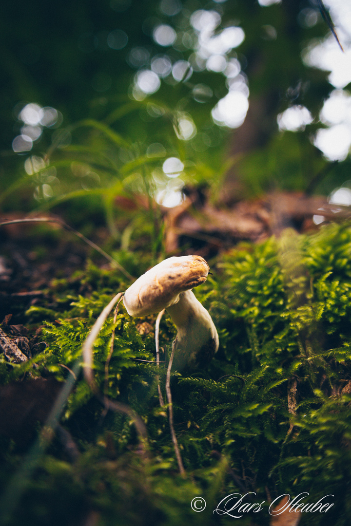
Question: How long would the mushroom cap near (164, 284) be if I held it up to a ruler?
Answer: ~43 mm

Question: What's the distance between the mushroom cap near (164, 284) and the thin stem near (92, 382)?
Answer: ~49 mm

